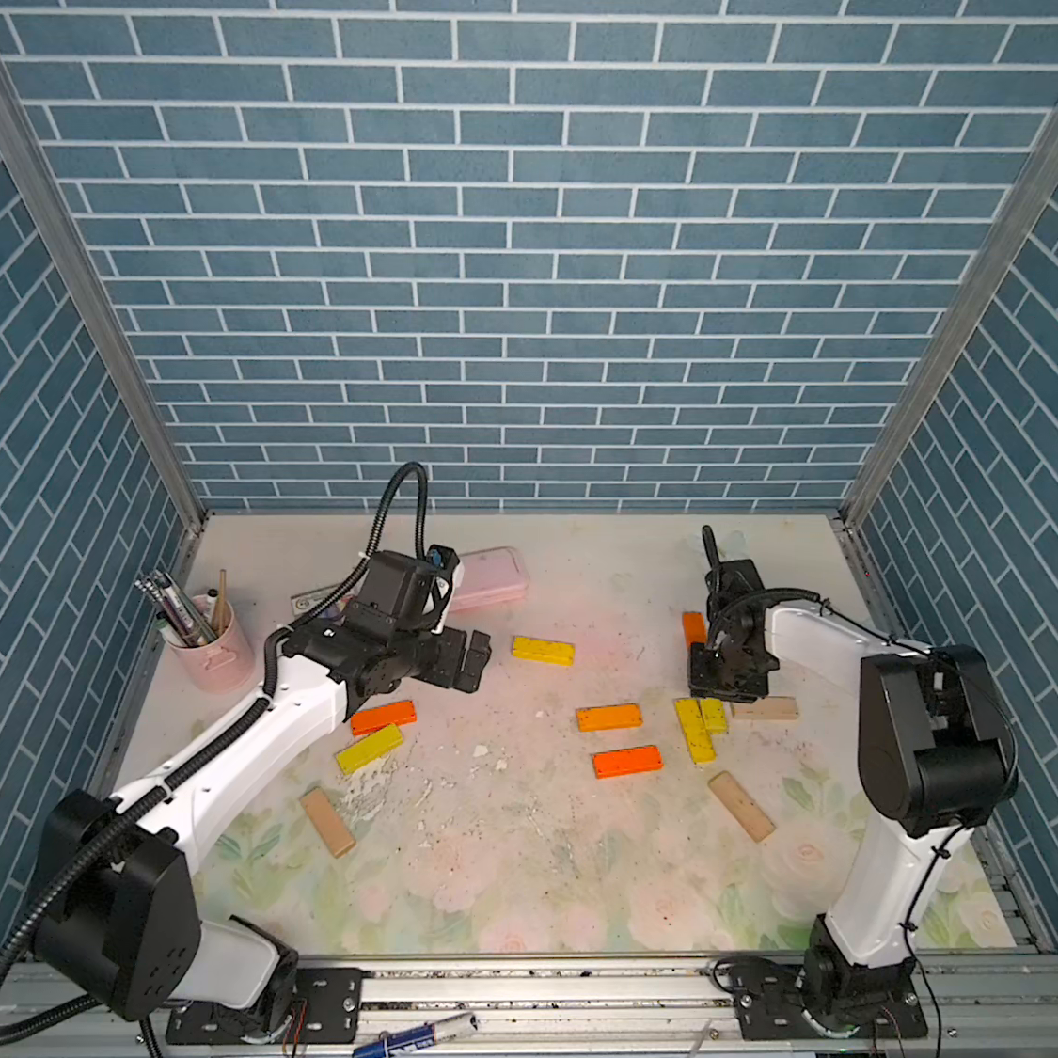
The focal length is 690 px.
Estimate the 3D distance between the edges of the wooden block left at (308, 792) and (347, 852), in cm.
9.4
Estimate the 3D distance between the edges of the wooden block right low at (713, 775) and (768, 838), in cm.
9.8
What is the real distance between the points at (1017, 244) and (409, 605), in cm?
89.7
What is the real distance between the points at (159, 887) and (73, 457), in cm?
72.3
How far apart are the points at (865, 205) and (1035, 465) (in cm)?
38.8
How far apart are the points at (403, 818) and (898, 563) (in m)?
0.90
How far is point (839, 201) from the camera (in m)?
0.87
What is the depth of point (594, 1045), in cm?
73.4
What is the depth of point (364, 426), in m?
1.13
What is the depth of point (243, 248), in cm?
91.0
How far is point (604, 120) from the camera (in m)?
0.80
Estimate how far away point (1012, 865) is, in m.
0.90
